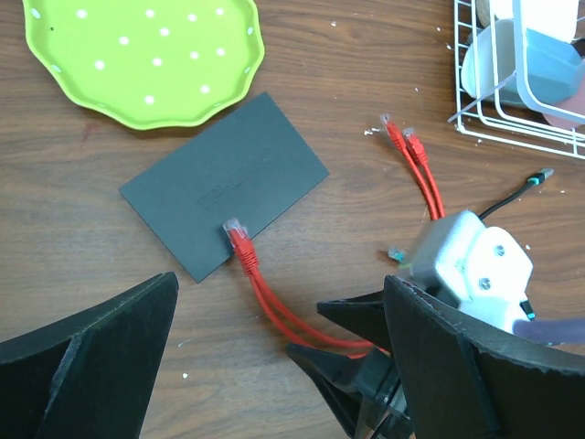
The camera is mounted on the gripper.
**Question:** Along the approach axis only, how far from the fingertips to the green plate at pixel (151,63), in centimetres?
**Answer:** I'd say 23.9 cm.

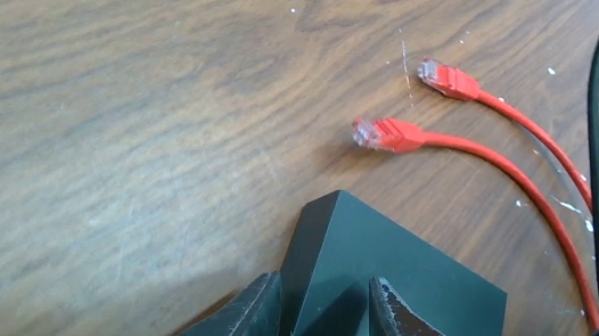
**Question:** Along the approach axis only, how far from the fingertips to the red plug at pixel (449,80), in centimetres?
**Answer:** I'd say 13.3 cm.

